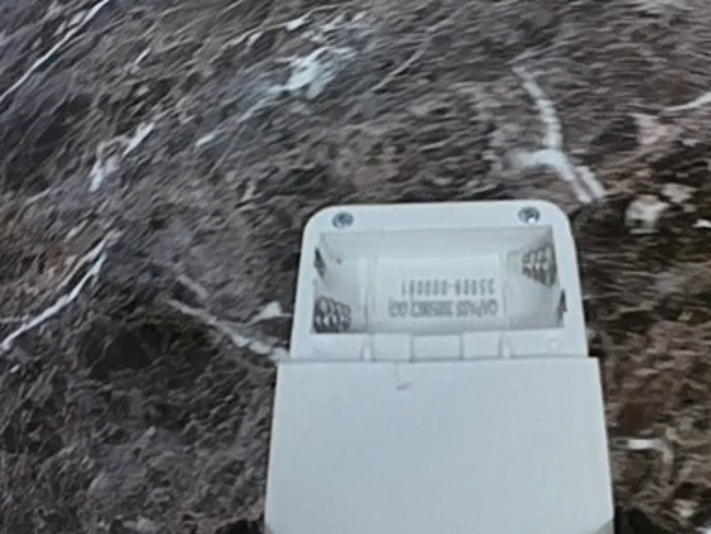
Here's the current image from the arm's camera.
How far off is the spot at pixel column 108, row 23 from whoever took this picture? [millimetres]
346 millimetres
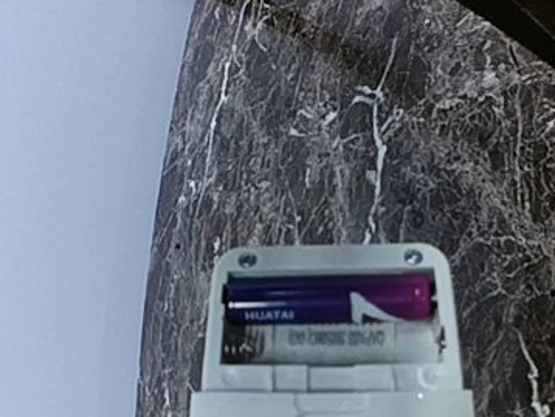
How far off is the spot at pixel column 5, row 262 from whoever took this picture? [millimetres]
550 millimetres
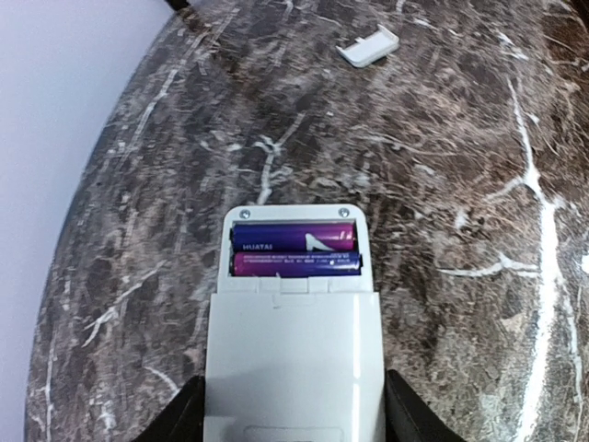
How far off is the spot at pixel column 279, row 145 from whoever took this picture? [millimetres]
285 millimetres
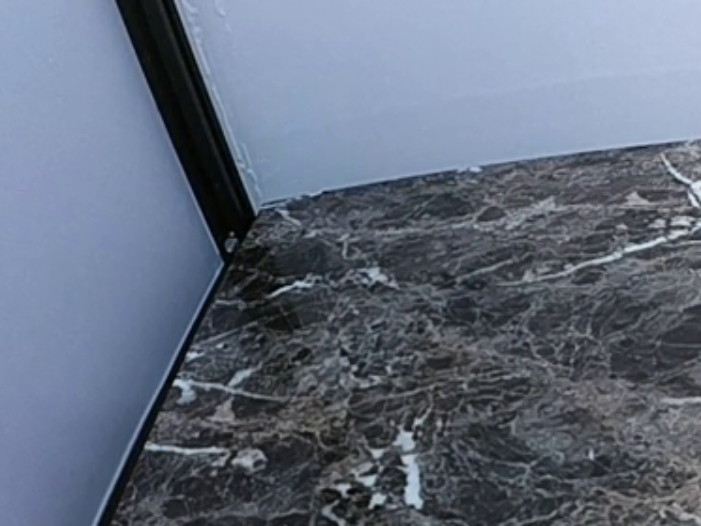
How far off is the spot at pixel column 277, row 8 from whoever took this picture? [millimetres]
426 millimetres
